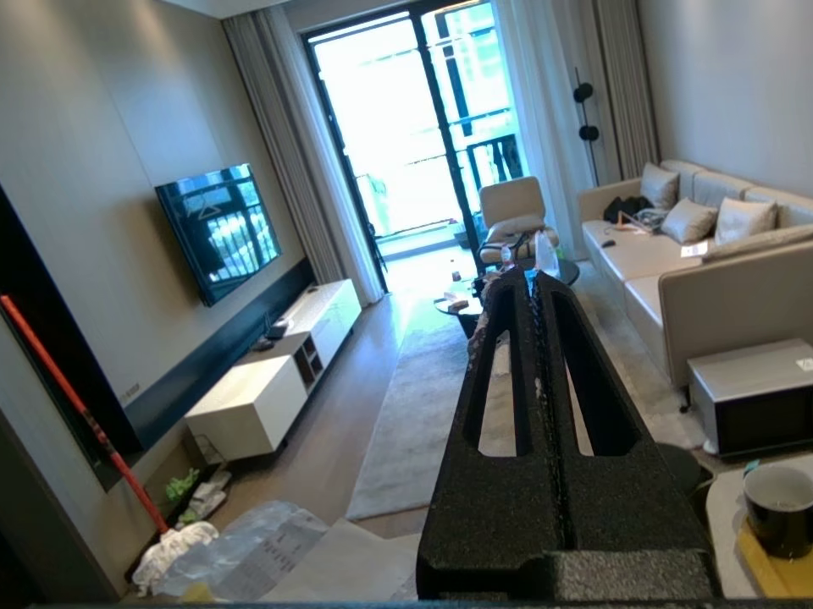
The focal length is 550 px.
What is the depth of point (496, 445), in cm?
263.2
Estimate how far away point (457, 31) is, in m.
4.414
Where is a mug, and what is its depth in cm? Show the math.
Pixel: (780, 487)
Endpoints: (781, 466), (781, 557)
Apparent span = 557 - 466 = 91 px
Physical span ≈ 11.9 cm
Distance = focal length * physical span / apparent span = 550 * 11.9 / 91 = 71.9 cm
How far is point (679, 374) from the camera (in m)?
2.394
